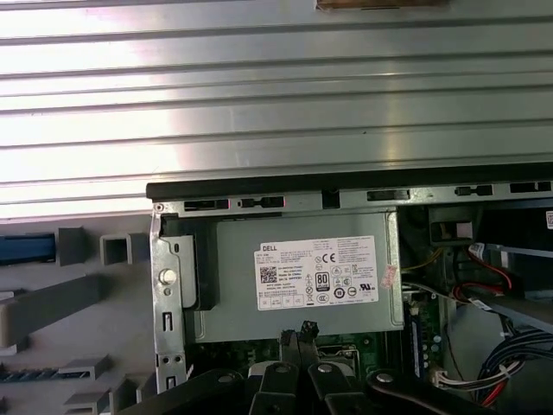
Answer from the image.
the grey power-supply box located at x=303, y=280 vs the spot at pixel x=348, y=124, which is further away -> spot at pixel x=348, y=124
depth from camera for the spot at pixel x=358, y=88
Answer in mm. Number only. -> 383
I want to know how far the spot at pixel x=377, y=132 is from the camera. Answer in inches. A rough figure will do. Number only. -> 15
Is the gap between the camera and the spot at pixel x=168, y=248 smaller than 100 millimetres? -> Nope.
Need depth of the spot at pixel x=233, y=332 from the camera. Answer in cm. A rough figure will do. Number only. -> 21
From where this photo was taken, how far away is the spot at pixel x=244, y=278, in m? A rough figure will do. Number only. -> 0.22
